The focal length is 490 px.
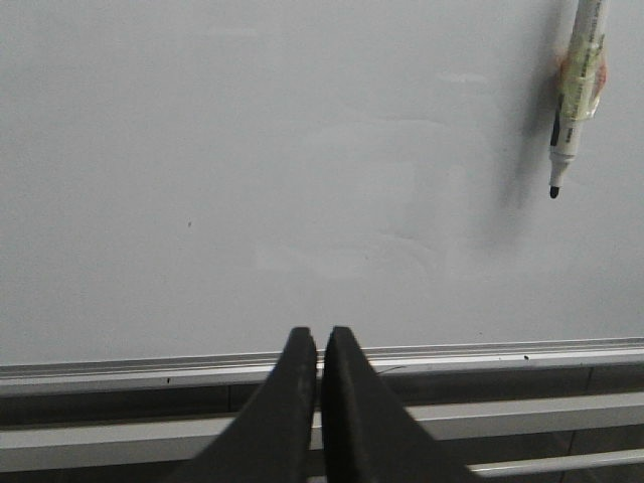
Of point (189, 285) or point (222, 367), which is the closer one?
point (189, 285)

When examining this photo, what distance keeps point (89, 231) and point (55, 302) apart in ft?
0.15

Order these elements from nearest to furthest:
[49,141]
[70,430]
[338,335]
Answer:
[338,335], [49,141], [70,430]

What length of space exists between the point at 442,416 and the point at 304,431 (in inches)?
12.08

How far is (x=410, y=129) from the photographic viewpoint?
0.27m

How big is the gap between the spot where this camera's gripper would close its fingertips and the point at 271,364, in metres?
0.21

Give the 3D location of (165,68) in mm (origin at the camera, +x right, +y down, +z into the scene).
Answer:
(-77, -74, 243)

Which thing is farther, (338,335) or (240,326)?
(240,326)

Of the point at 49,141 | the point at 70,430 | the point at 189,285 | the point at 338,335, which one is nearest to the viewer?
the point at 338,335

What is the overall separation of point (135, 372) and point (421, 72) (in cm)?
23.8

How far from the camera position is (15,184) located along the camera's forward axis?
0.25 meters

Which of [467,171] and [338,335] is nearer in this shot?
[338,335]

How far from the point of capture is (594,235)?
12.55 inches

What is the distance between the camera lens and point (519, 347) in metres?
0.34

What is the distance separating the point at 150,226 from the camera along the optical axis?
26.8 centimetres

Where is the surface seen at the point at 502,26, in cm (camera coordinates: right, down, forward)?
(9.5, -10.3, 26.4)

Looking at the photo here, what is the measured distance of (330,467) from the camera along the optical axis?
3.43 inches

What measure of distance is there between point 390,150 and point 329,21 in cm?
7.5

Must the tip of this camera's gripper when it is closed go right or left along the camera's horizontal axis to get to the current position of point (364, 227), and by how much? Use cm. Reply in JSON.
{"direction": "right", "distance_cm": 2.5}

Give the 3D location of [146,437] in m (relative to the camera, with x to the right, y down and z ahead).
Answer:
(-0.110, 0.134, 0.311)

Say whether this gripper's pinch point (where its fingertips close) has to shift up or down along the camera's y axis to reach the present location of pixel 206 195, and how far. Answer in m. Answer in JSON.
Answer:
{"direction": "up", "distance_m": 0.047}

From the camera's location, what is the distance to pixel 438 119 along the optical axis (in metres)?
0.28

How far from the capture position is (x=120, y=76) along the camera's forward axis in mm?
242

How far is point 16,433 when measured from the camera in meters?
0.30

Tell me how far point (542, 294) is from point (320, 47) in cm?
21.3

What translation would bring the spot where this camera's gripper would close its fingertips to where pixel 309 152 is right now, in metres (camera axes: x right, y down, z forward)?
(-0.007, -0.071, 0.153)

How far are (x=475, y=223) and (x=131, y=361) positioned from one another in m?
0.22
